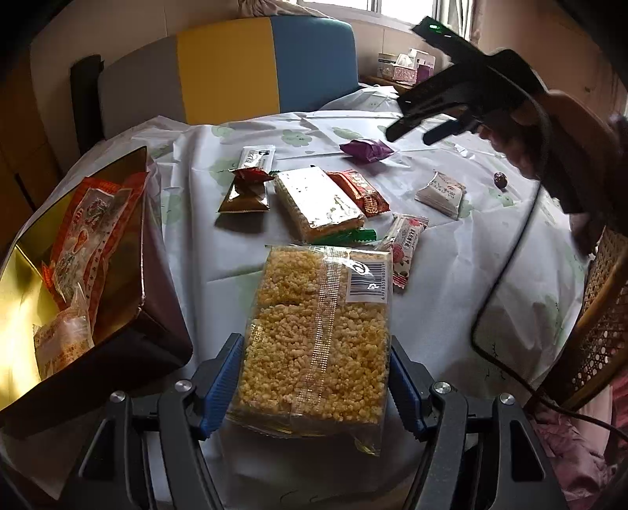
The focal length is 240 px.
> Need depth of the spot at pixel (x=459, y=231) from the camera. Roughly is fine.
I'd say 20cm.
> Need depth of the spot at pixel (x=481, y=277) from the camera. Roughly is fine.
I'd say 17cm.
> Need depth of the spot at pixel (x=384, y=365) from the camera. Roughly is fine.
I'd say 10cm.
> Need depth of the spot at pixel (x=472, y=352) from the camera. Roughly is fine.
I'd say 13cm.
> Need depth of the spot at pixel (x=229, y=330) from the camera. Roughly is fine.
I'd say 14cm.
